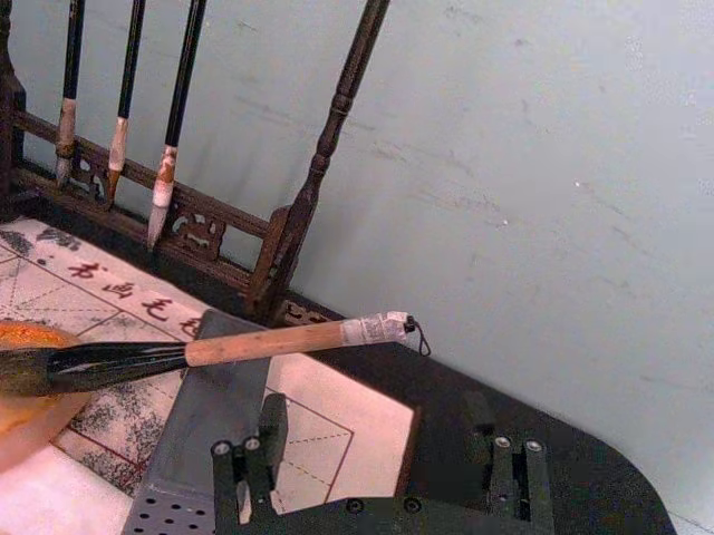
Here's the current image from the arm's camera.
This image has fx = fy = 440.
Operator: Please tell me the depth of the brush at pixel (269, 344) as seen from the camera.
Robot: 218 millimetres
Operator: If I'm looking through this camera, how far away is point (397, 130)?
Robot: 382 millimetres
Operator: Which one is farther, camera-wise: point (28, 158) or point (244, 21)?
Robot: point (28, 158)
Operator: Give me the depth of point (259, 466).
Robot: 130 millimetres
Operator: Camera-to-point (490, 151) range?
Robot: 367 millimetres
